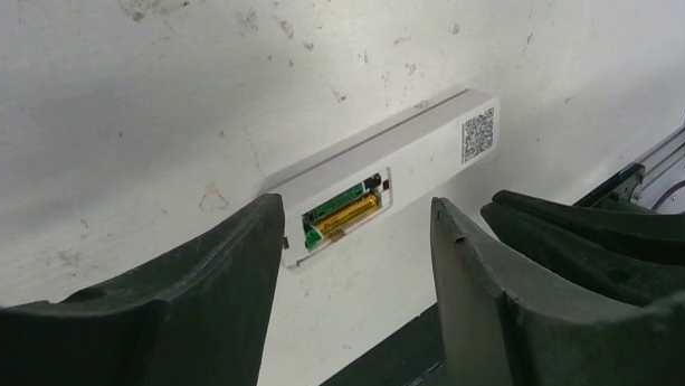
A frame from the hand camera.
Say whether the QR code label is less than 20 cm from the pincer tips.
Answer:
Yes.
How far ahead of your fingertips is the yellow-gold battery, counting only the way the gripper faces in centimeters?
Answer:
Approx. 4.4 cm.
